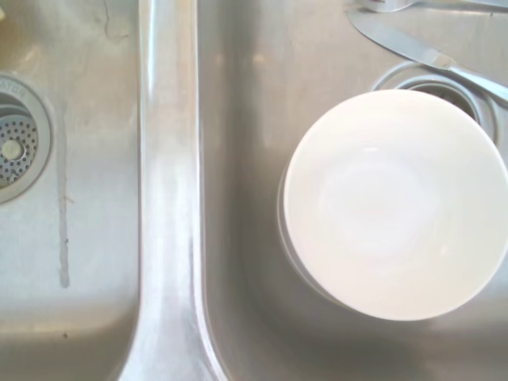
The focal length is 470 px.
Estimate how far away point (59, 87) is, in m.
0.427
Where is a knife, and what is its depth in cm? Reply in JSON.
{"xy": [394, 40], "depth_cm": 42.9}
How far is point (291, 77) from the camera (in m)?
0.428
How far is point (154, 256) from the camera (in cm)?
22.2
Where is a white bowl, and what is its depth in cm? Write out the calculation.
Location: (395, 202)
Edges: (395, 90), (395, 319)
Size in pixels = 319 - 90 = 229 px
True size ~ 14.7 cm
Distance from the camera = focal length * true size / size in pixels = 470 * 14.7 / 229 = 30.2 cm
